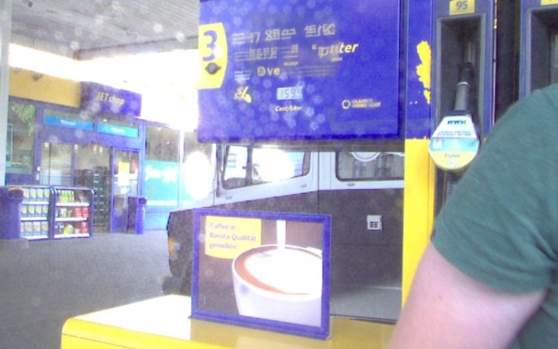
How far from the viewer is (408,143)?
49.8 inches

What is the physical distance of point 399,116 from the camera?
124 centimetres

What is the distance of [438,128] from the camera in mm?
1245

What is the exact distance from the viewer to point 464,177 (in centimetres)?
119

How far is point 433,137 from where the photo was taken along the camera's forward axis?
121 centimetres

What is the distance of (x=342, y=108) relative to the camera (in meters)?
1.28

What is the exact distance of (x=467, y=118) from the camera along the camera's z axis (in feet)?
3.96

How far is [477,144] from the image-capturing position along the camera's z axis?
1.23 m

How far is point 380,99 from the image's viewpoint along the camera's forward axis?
4.13 ft
